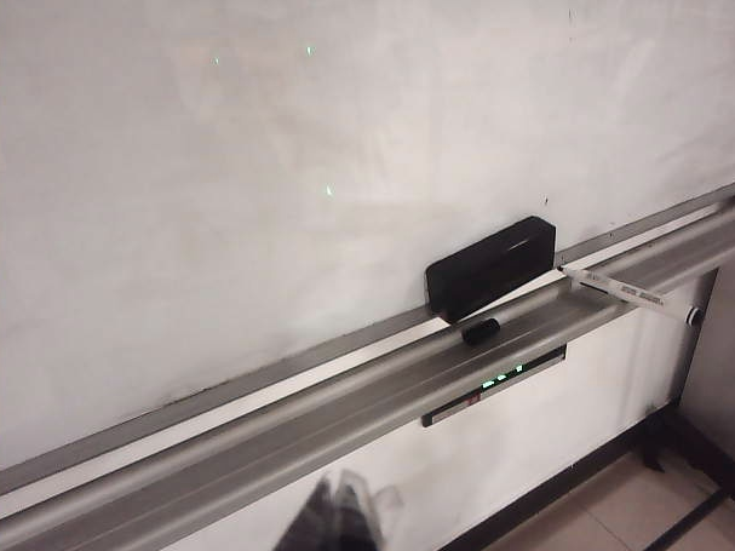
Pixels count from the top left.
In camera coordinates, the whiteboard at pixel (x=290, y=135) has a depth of 35 centimetres.
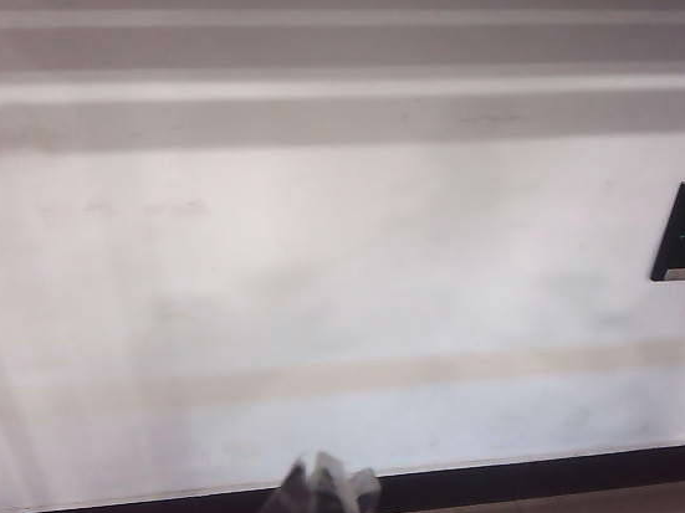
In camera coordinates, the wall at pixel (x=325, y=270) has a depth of 81 centimetres.
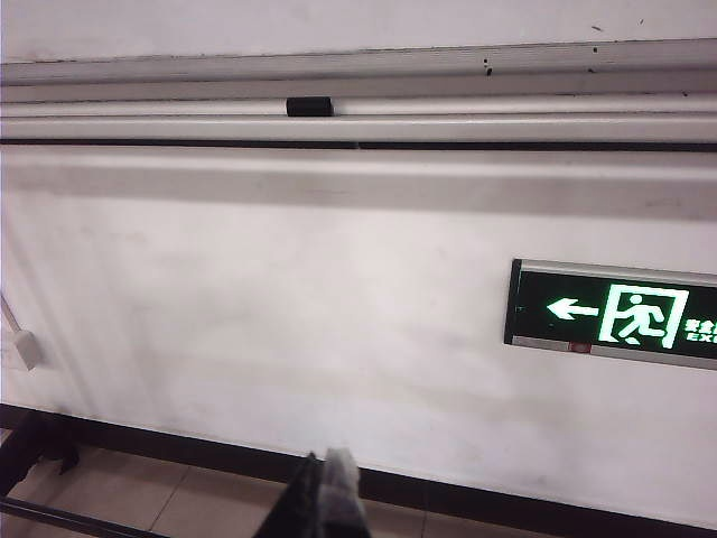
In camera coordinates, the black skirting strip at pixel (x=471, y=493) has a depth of 112 centimetres.
